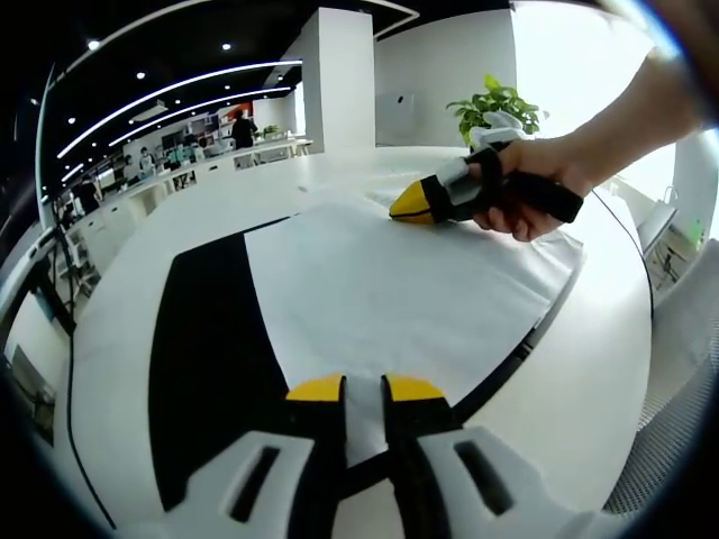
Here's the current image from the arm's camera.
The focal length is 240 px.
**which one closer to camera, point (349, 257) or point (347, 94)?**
Point (349, 257) is closer.

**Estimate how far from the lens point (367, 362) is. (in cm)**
Its depth is about 13.0 centimetres.

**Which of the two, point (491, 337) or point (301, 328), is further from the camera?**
It's point (301, 328).

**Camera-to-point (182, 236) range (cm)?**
Maybe 31.2 centimetres.

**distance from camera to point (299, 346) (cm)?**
The depth is 14.1 centimetres.

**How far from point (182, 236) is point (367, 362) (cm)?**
That's roughly 37.2 centimetres.

